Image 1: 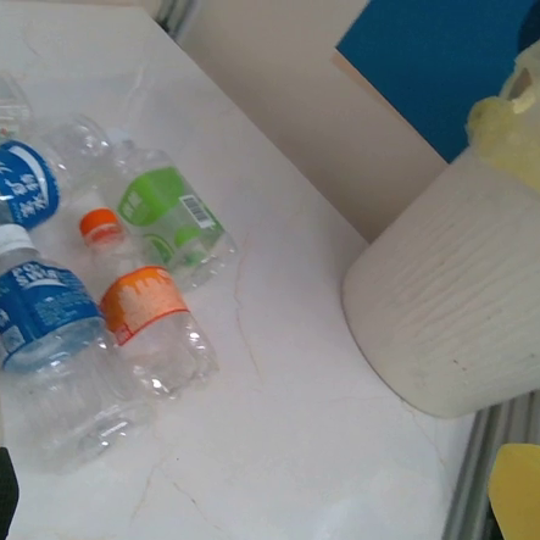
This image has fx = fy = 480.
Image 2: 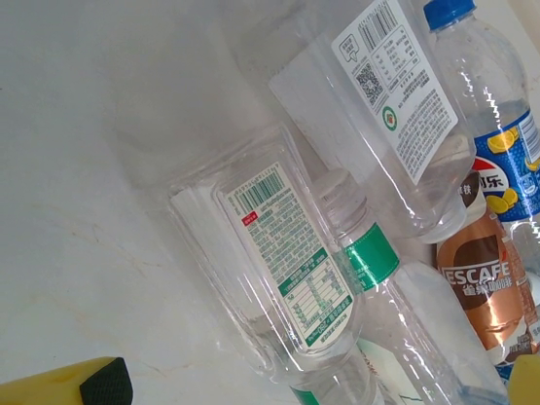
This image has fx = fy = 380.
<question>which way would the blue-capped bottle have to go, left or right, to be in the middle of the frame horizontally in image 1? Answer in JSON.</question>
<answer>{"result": "right"}</answer>
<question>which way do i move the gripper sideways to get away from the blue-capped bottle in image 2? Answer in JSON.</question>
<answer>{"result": "left"}</answer>
